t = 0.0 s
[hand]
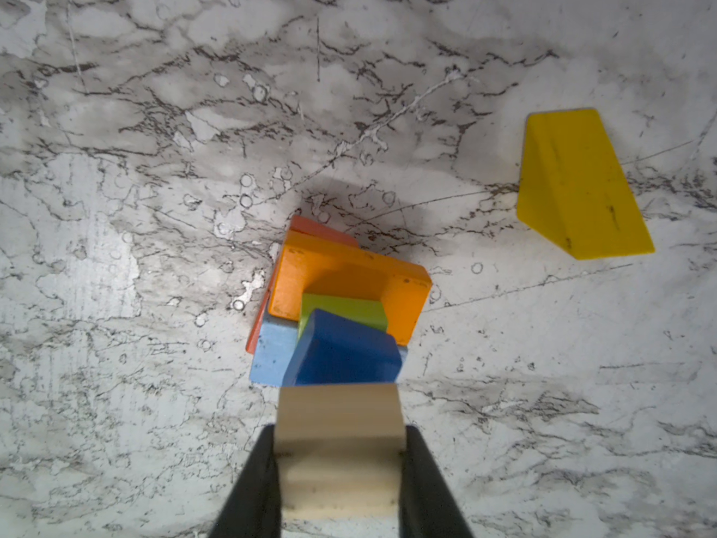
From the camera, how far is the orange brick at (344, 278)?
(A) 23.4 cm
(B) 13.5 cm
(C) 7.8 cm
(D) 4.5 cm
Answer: (B) 13.5 cm
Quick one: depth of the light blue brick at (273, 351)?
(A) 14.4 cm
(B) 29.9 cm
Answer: (A) 14.4 cm
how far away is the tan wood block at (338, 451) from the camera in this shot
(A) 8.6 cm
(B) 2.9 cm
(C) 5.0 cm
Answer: (A) 8.6 cm
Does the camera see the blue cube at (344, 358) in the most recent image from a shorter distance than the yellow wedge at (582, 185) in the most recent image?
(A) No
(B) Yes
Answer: (B) Yes
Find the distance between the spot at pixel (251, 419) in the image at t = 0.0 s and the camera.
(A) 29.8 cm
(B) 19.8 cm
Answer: (B) 19.8 cm
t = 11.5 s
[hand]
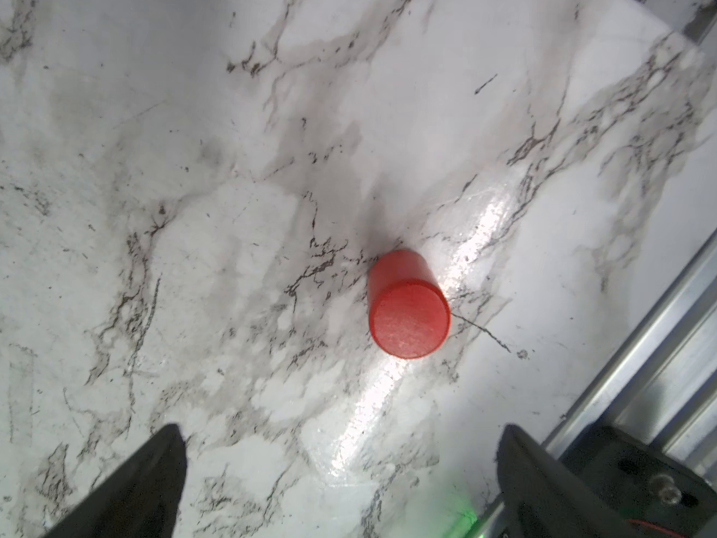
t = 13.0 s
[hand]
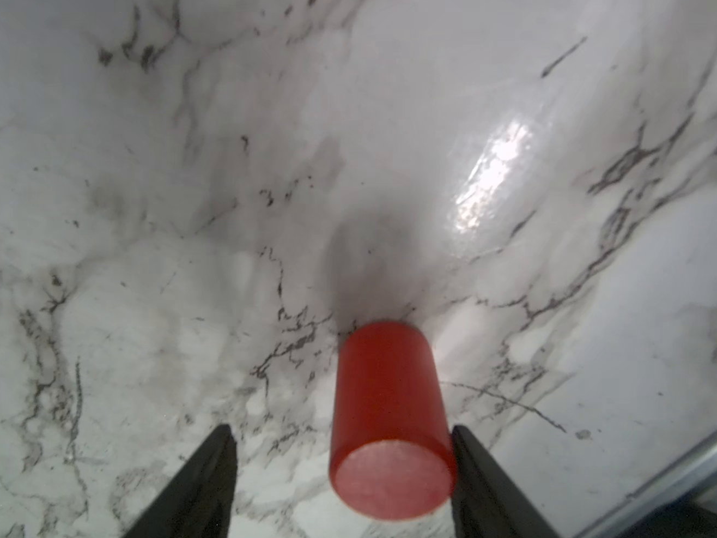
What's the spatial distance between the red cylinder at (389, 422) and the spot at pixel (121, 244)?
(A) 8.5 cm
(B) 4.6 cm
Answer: (A) 8.5 cm
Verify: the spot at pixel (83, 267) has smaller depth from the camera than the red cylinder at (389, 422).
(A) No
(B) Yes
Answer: (A) No
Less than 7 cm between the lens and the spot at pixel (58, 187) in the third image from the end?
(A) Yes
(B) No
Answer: (B) No
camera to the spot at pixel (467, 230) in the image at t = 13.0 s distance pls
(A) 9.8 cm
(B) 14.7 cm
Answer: (A) 9.8 cm
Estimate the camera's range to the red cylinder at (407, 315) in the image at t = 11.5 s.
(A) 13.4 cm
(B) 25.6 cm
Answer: (A) 13.4 cm
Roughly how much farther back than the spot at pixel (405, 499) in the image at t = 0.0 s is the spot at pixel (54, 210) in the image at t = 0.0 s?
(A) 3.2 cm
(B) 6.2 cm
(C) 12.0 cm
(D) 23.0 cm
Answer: (B) 6.2 cm
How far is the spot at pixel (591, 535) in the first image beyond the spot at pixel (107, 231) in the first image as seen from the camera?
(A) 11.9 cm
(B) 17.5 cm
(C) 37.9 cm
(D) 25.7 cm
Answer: (A) 11.9 cm
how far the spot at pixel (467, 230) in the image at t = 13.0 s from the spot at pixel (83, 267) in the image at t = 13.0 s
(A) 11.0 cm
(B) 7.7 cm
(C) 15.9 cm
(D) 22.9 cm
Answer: (A) 11.0 cm
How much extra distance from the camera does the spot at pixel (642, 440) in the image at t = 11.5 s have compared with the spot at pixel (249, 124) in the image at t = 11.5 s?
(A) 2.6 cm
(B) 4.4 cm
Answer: (B) 4.4 cm
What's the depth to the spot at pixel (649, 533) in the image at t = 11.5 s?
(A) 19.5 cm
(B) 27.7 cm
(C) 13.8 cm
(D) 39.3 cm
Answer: (A) 19.5 cm
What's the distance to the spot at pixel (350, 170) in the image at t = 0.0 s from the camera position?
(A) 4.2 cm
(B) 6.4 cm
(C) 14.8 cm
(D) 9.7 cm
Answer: (C) 14.8 cm
